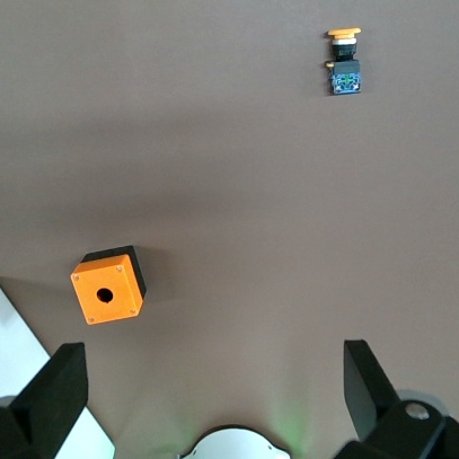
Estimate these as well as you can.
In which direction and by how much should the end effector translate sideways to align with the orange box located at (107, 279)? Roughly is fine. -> 16 cm left.
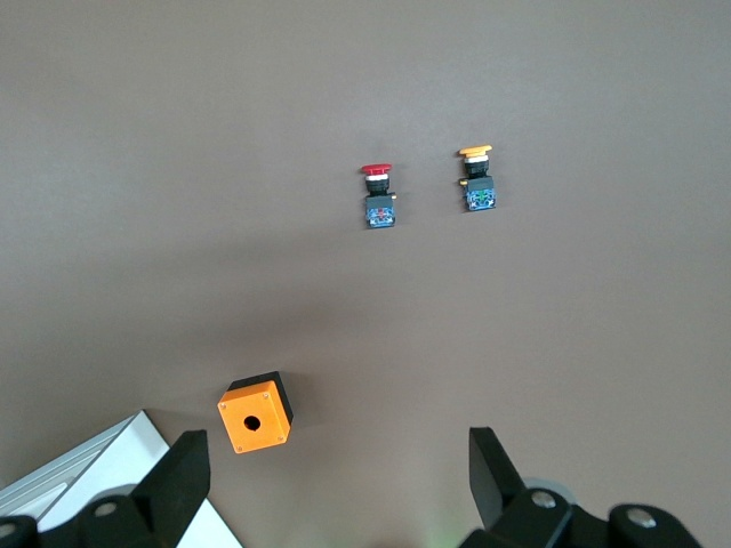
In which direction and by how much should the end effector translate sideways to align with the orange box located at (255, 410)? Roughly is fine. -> 13 cm left.
